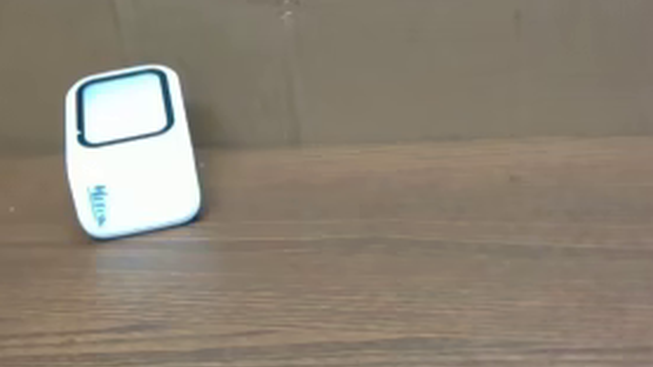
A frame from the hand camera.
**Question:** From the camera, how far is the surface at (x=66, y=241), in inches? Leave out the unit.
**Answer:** 21.3

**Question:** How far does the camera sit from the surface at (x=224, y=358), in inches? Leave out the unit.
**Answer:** 16.0

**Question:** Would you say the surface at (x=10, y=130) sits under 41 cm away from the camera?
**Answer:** nope

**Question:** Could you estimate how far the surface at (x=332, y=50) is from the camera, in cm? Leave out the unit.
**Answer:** 61.7

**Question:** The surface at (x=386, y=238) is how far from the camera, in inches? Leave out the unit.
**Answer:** 19.8

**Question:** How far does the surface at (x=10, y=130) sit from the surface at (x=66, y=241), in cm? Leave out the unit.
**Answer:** 23.4

